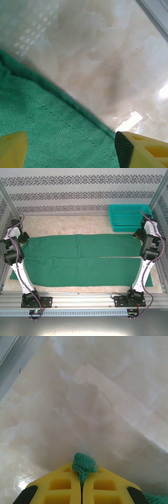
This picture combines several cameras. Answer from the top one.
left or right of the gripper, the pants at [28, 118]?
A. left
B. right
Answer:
A. left
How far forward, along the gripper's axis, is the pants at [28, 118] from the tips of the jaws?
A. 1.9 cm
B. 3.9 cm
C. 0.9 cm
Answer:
A. 1.9 cm
